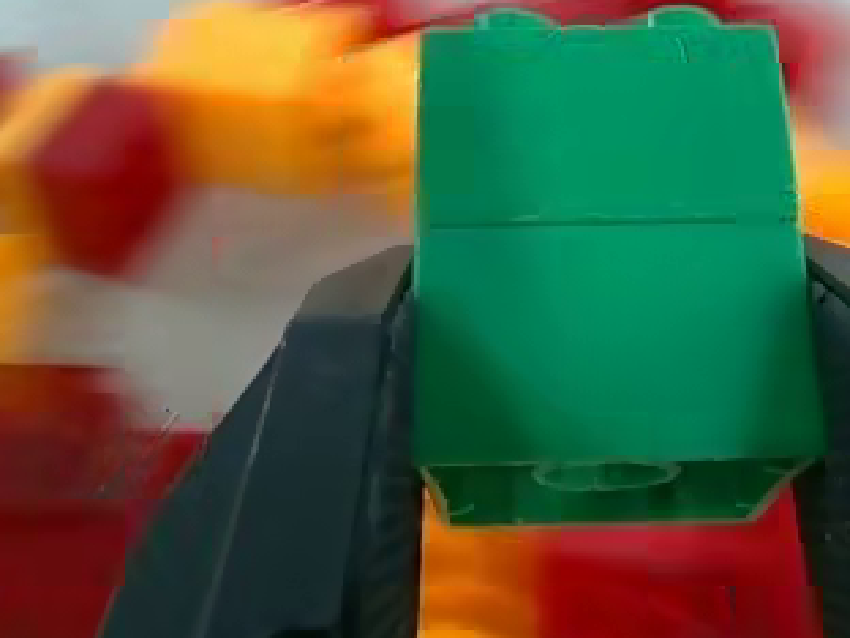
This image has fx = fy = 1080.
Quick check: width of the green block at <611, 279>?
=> Approximately 33 mm.
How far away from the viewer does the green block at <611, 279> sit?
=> Approximately 88 mm.
